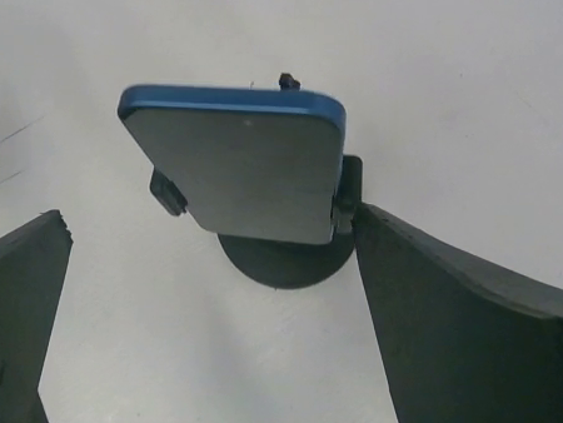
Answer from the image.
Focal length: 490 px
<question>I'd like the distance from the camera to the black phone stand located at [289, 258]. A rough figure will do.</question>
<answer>36 cm</answer>
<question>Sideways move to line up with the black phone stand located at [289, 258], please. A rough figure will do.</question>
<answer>right 6 cm</answer>
